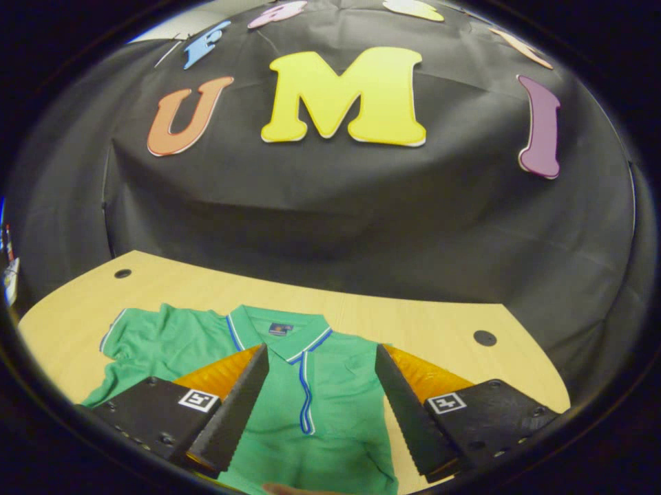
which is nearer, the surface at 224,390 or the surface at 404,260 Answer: The surface at 224,390
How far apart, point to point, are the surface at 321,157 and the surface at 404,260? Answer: Approximately 29.3 cm
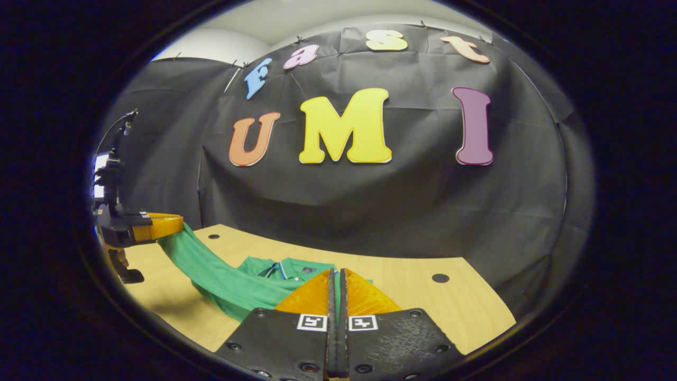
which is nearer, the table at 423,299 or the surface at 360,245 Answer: The table at 423,299
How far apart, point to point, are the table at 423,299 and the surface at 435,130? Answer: Approximately 53.2 cm
